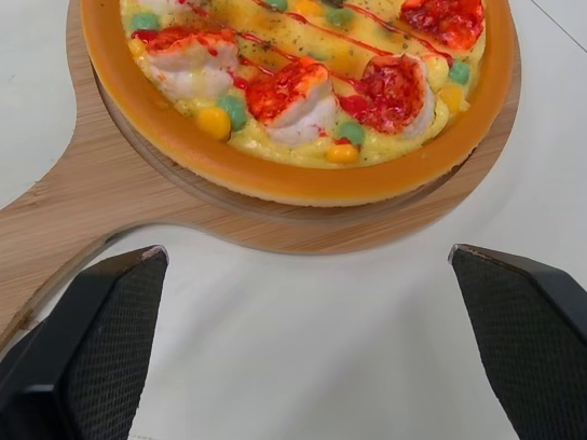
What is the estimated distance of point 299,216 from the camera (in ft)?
0.52

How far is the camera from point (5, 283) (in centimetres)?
13.6

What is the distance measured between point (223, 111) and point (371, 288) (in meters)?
0.09

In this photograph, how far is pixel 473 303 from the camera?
9.6cm

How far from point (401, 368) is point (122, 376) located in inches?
4.57

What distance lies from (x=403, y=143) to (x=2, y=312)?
14.6cm

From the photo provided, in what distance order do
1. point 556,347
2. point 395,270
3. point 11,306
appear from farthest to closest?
1. point 395,270
2. point 11,306
3. point 556,347

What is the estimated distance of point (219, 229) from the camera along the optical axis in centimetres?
15.5

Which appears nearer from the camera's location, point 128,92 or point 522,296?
point 522,296

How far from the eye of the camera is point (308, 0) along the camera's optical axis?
0.16 metres

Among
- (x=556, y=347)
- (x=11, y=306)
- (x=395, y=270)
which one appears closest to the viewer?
(x=556, y=347)

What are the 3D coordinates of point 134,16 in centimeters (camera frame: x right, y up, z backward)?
(-5.7, 7.3, -14.8)

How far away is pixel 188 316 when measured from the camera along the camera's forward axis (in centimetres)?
15.5

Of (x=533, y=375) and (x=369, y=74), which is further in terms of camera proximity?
(x=369, y=74)

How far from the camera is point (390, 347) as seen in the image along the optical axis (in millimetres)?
163

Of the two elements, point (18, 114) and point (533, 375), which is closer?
point (533, 375)

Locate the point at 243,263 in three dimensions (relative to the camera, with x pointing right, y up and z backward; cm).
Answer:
(-2.0, -1.7, -16.3)

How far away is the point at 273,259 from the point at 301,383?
4.7 centimetres

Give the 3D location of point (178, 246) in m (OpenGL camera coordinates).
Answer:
(-0.044, -0.010, -0.160)

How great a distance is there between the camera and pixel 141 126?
0.14 metres

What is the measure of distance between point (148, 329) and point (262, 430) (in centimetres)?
8.0

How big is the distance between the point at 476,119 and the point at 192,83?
105 millimetres

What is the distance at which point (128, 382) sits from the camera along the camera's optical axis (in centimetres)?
7.7
